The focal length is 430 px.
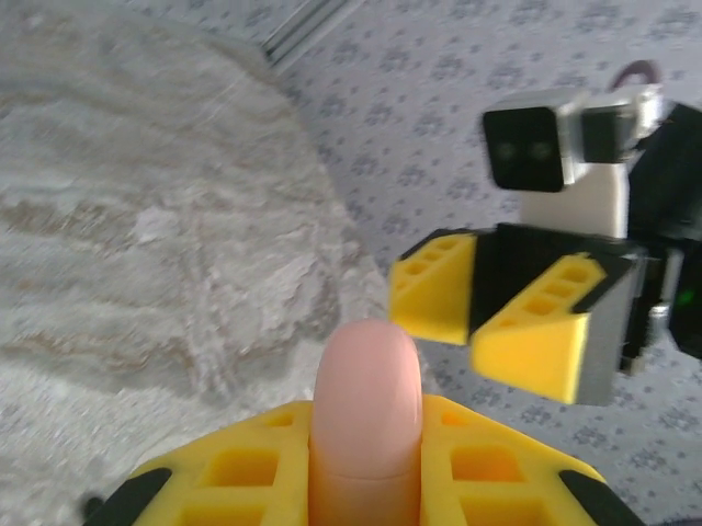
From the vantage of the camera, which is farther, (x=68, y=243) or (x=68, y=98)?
(x=68, y=98)

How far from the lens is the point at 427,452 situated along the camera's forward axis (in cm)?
6.2

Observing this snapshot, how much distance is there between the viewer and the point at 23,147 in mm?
319

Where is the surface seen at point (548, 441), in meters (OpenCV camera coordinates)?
(0.339, 0.301, 0.722)

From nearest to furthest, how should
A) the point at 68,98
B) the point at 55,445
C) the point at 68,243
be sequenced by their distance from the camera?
the point at 55,445 < the point at 68,243 < the point at 68,98

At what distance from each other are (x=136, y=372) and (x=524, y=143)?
305mm

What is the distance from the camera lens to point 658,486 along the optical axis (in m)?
0.665

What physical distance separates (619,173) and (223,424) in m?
0.337

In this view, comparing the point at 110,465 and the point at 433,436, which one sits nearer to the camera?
the point at 433,436

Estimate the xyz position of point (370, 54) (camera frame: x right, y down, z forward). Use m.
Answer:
(0.034, -0.335, 0.686)

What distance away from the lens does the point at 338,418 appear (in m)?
0.062

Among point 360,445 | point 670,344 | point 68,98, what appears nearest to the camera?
point 360,445

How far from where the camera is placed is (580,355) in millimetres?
133

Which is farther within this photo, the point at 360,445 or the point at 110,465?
the point at 110,465

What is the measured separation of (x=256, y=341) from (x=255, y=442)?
1.232ft

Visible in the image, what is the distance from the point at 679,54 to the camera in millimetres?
522

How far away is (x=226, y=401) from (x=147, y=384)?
0.243 feet

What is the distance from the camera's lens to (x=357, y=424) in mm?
61

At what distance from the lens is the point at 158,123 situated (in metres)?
0.439

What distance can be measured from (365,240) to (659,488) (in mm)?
609

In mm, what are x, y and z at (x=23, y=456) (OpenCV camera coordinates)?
(-192, 114, 251)

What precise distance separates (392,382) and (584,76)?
2.132 feet

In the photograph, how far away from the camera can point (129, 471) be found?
293 millimetres
